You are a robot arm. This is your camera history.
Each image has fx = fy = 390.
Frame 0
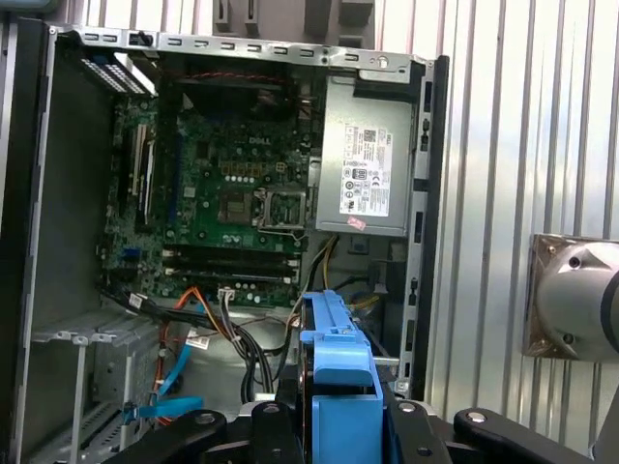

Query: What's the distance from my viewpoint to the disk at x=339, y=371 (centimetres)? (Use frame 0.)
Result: 11.9
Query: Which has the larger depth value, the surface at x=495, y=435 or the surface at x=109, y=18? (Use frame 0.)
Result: surface at x=109, y=18
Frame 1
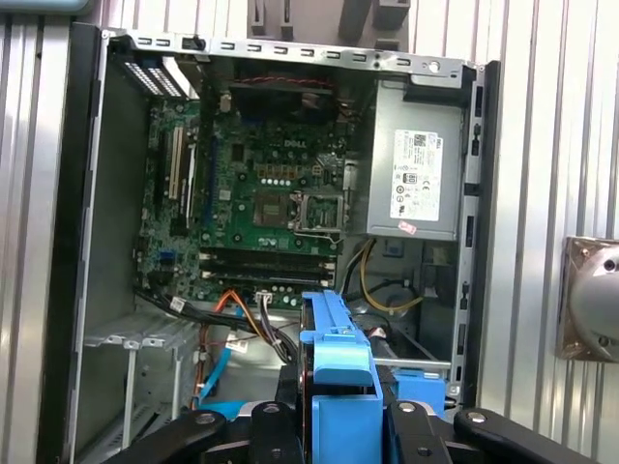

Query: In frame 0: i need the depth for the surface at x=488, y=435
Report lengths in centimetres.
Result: 10.2
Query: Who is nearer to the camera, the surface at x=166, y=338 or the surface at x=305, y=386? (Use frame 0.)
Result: surface at x=305, y=386
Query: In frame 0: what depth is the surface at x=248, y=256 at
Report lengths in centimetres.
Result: 46.5
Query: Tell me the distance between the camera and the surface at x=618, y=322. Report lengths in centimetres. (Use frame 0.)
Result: 37.9
